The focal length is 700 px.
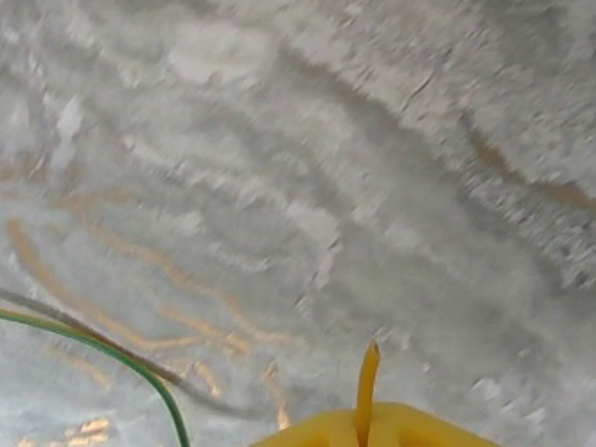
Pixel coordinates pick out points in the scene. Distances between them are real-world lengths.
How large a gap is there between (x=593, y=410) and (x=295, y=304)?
67 mm

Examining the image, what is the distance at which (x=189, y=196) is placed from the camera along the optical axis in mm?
157

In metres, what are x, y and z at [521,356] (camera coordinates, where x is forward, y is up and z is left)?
(0.147, -0.028, -0.047)

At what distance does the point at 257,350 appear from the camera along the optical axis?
156 mm

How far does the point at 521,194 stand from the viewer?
0.145 metres

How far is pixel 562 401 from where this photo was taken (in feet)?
0.478

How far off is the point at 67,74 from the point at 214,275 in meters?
0.056

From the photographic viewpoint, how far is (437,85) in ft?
0.481

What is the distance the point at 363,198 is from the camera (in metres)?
0.151

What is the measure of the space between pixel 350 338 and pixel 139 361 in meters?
0.048

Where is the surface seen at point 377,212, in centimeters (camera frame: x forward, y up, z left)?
(15.0, 0.2, -1.7)

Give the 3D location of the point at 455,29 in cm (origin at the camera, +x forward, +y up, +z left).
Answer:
(14.5, 4.1, -3.4)

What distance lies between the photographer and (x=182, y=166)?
0.157 metres

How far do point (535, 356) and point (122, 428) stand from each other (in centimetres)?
9.2

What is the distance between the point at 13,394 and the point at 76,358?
0.057 feet

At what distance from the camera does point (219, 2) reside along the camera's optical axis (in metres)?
0.153

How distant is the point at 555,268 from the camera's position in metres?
0.145

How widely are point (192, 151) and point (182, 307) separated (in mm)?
35
